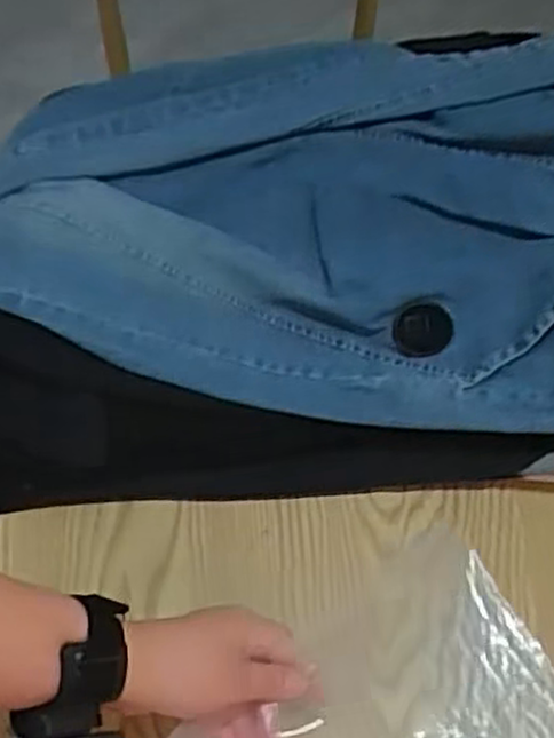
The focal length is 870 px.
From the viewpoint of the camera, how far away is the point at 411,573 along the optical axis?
0.58m

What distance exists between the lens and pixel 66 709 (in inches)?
16.92

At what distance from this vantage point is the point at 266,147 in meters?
0.73

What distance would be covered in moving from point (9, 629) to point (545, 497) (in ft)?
1.30

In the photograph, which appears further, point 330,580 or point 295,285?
point 295,285

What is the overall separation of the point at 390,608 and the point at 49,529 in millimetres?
246

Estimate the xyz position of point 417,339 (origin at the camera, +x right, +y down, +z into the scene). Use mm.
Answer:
(104, -21, 655)

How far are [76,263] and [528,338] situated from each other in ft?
1.12

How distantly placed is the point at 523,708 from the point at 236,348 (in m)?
0.32

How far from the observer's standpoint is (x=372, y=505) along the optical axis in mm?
621

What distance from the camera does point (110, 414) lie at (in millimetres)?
631

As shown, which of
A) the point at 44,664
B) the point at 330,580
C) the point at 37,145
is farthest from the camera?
the point at 37,145

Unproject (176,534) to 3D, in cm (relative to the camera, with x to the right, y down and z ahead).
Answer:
(-7.0, 11.8, 60.7)

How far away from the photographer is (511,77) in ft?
2.55

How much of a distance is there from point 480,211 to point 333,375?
0.609ft

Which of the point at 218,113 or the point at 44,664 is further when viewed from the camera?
the point at 218,113

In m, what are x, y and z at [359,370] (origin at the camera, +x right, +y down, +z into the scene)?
(0.061, 0.002, 0.644)

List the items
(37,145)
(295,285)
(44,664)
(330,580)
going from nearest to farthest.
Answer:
1. (44,664)
2. (330,580)
3. (295,285)
4. (37,145)

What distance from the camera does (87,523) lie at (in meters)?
0.61

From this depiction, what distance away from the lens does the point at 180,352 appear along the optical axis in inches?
25.47

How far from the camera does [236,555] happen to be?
1.972 ft

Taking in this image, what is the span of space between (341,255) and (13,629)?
0.39 meters

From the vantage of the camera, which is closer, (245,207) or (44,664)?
(44,664)
